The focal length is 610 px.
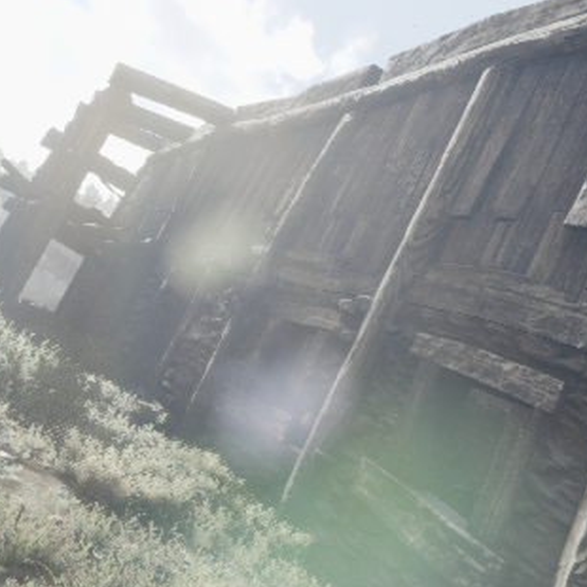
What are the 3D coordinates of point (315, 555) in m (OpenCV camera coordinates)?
(0.16, 2.08, 4.72)

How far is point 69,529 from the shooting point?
2926mm

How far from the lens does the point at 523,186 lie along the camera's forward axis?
504cm

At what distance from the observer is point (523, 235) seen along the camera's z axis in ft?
15.8

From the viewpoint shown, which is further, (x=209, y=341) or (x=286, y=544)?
(x=209, y=341)

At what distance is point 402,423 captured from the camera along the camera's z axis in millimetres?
4786

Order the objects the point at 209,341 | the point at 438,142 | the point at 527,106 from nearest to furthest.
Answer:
1. the point at 527,106
2. the point at 438,142
3. the point at 209,341

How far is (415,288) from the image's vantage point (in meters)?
5.45

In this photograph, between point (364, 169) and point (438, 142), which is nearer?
point (438, 142)

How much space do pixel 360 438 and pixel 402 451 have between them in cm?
47

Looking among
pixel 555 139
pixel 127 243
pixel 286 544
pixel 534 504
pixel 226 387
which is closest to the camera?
pixel 534 504

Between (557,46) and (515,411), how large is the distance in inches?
133

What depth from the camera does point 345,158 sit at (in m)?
7.67

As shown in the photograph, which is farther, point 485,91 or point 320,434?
point 485,91

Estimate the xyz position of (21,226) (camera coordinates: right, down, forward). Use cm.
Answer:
(-586, -143, 1266)

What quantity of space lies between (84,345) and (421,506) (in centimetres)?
680

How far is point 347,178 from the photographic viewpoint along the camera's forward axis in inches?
289

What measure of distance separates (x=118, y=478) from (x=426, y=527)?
2106 mm

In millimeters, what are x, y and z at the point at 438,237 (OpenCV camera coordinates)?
(1277, -487, 5581)

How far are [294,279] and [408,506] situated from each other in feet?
11.0

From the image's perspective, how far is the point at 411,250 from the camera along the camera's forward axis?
5613 mm

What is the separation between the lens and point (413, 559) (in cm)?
413

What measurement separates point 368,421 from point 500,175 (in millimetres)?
2385
